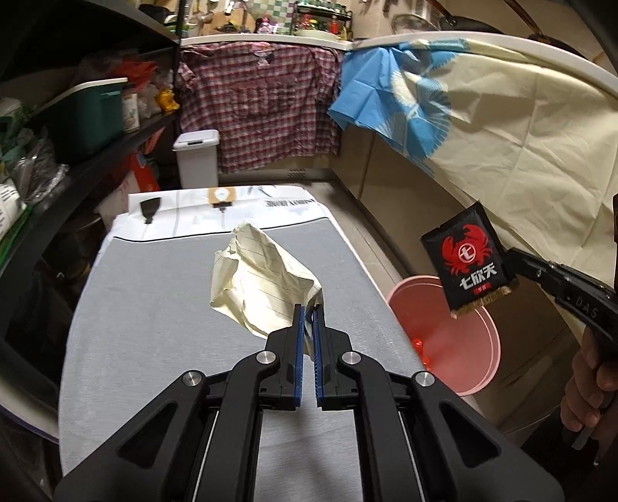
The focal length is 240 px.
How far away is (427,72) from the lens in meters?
0.457

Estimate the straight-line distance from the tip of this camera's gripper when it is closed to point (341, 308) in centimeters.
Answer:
18.4

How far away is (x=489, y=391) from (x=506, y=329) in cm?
22.6

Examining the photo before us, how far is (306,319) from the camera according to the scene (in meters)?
0.114

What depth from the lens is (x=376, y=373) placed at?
0.068 meters

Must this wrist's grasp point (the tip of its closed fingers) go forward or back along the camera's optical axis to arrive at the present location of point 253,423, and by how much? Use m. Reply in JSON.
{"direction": "back", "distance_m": 0.080}

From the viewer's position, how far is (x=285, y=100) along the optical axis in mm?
977

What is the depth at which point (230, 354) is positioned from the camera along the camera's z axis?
0.791 feet

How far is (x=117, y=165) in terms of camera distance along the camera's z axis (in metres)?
0.505

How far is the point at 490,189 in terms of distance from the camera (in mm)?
364

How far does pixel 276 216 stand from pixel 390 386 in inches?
16.57

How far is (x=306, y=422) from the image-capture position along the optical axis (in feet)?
0.632

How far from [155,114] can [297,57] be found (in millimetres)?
689

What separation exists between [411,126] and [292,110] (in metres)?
0.693

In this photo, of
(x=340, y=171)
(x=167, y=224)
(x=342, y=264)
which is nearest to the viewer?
(x=342, y=264)

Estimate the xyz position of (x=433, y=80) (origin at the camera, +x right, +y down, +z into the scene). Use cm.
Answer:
(32.2, -44.6, 43.7)

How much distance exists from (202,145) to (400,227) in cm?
80.8

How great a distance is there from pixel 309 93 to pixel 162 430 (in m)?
1.243

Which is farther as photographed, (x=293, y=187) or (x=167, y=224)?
(x=293, y=187)

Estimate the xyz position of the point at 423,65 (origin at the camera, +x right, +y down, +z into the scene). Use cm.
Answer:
(32.7, -53.6, 46.4)

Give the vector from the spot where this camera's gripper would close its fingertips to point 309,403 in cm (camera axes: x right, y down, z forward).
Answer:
(0.0, 12.1, 7.9)

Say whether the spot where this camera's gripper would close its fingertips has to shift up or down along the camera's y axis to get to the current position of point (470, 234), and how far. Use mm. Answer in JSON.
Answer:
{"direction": "up", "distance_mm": 51}

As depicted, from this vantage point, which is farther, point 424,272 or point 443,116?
point 424,272

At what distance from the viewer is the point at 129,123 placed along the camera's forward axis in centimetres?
44.5

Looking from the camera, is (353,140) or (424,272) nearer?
(424,272)

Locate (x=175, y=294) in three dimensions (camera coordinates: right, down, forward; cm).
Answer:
(-18.7, 5.9, 29.0)

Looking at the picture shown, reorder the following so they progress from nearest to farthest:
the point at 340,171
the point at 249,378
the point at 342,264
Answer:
1. the point at 249,378
2. the point at 342,264
3. the point at 340,171
